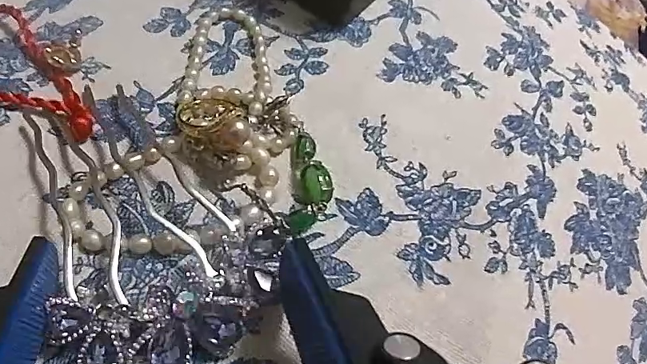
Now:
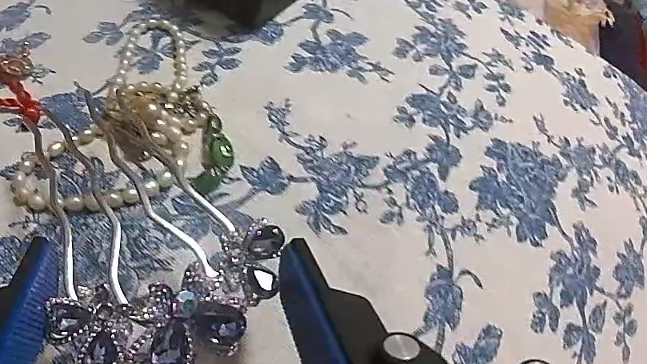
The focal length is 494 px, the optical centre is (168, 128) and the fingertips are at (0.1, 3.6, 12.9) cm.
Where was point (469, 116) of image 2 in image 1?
[561, 142]
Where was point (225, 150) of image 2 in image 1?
[323, 182]
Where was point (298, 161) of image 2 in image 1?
[398, 194]
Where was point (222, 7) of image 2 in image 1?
out of view
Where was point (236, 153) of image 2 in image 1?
[334, 185]
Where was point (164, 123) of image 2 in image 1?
[249, 143]
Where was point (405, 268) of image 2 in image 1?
[506, 323]
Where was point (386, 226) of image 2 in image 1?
[490, 275]
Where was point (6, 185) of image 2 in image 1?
[52, 214]
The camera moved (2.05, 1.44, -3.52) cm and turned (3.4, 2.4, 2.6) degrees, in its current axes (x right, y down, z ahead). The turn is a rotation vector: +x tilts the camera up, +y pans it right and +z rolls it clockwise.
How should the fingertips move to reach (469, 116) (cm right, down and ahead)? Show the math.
Same point in image 1: (561, 142)
Lens distortion: too large to triangulate
Depth by eye ≈ 21.1 cm
Right of the camera ≈ 14.9 cm
Down from the camera ≈ -0.6 cm
Offset = (right, down, depth) − fingertips = (14.9, -0.6, 21.1) − (0.1, 3.6, 12.9) = (14.8, -4.2, 8.2) cm
Between the fingers? no
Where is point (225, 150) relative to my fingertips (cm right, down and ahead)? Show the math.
Same point in image 1: (323, 182)
Lens distortion: small
Corrected for the turn = (323, 182) rotated by (-3.4, -2.4, -2.6) degrees = (305, 204)
Disparity in x = 305 − 225 = 80 px
Pixels from centre = 305 − 168 = 137 px
Depth = (focal length × move right − pixels from centre × move ahead) ÷ disparity = (494 × 2.05 − 137 × (-3.52)) ÷ 80 = (1012.7 − (-482.24)) ÷ 80 = 1494.94 ÷ 80 = 18.7 cm
Right of the camera = (x − centre x) × depth ÷ focal length = (225 − 168) × 18.7 ÷ 494 = 2.2 cm
Down from the camera = (y − centre y) × depth ÷ focal length = (150 − 128) × 18.7 ÷ 494 = 0.8 cm
Offset = (right, down, depth) − fingertips = (2.2, 0.8, 18.7) − (0.1, 3.6, 12.9) = (2.1, -2.8, 5.8) cm
Between the fingers? no
